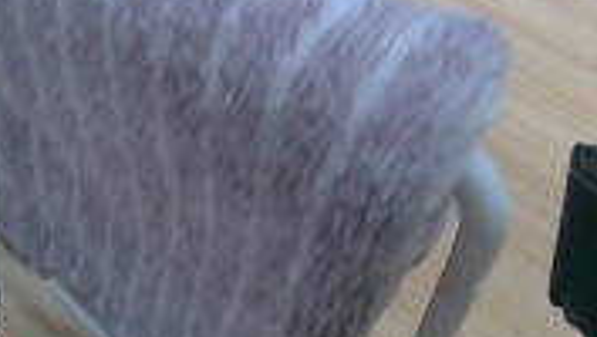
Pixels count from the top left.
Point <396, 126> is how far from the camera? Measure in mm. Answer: It's 108 mm away.
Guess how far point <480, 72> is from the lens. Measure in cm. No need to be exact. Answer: Roughly 11 cm from the viewpoint.
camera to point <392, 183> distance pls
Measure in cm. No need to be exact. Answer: Approximately 11 cm.
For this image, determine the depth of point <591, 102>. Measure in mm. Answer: Approximately 363 mm.
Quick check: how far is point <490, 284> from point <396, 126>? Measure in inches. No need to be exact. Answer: Looks like 8 in.
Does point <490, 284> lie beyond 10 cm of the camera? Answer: Yes
